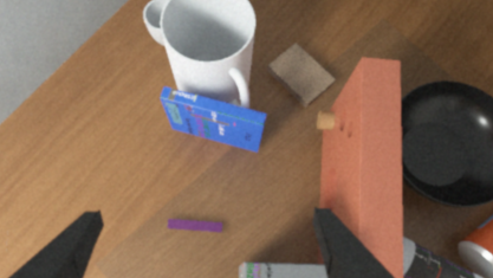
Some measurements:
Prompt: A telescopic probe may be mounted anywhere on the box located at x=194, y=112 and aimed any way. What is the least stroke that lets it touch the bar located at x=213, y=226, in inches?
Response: 4.0

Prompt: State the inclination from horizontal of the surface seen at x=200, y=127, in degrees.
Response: 90

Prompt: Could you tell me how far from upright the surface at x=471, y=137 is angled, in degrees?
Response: 57

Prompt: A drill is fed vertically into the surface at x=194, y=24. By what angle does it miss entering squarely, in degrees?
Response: 90

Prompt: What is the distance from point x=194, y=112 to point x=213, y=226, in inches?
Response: 5.4

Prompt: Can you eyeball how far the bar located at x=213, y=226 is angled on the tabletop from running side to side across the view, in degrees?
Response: 4

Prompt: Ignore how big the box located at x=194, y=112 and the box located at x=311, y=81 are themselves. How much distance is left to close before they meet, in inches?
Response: 3.1

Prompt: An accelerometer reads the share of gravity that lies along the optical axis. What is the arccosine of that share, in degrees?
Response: 21

